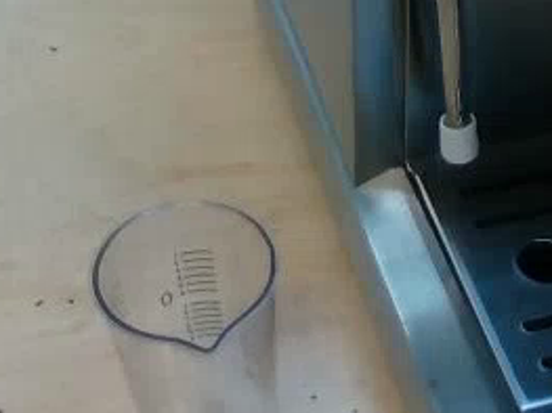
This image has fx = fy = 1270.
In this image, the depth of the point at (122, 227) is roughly 0.369 meters.
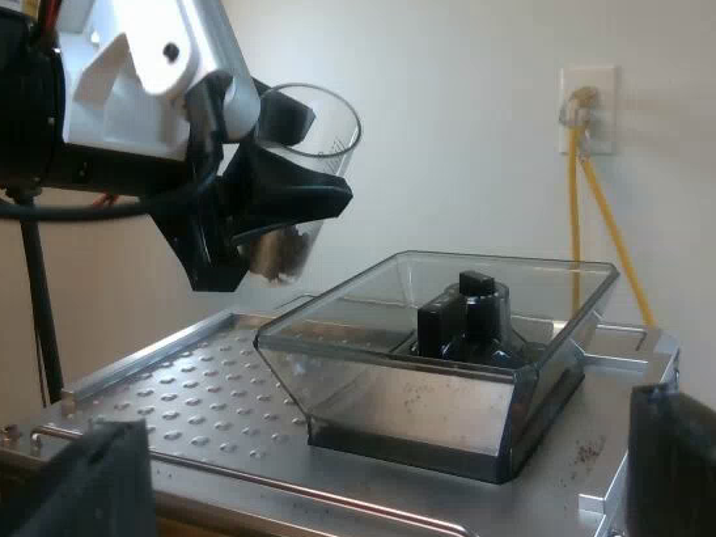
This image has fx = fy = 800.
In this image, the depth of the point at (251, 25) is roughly 1.382 meters.
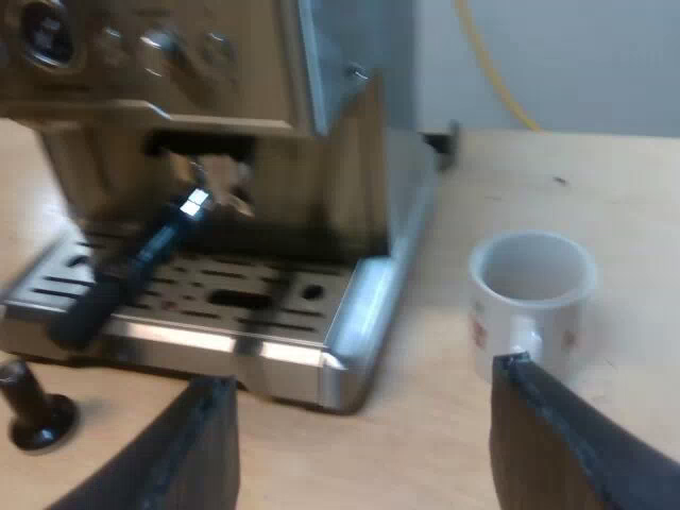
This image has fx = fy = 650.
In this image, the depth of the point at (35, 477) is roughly 0.474 meters.
